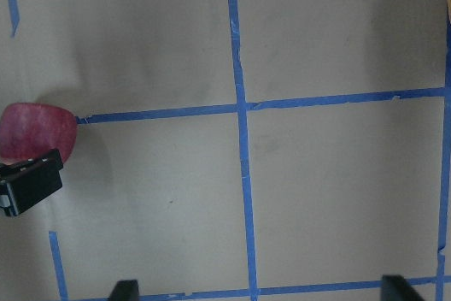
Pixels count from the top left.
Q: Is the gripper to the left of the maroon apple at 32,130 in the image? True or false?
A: false
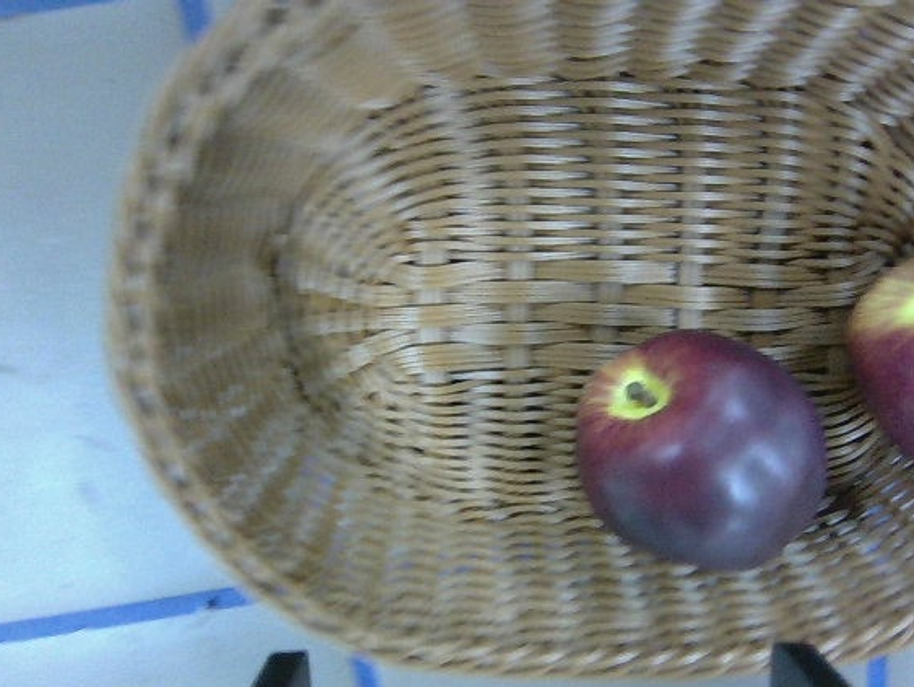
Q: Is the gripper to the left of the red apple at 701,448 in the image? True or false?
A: true
